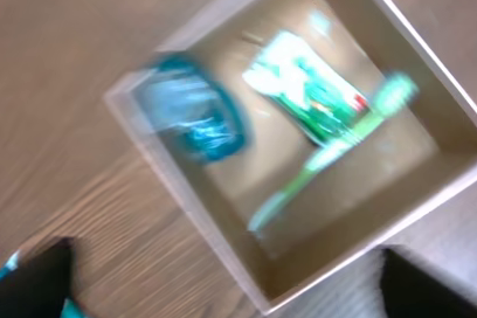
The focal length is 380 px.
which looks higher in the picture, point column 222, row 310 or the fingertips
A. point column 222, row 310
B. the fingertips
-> B.
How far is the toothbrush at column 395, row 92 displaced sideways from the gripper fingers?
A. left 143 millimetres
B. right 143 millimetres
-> B.
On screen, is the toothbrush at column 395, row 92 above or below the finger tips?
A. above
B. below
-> A.
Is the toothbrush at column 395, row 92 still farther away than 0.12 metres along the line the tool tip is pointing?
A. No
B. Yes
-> B.
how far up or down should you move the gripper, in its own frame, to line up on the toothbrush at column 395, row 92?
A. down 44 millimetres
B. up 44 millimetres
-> A.
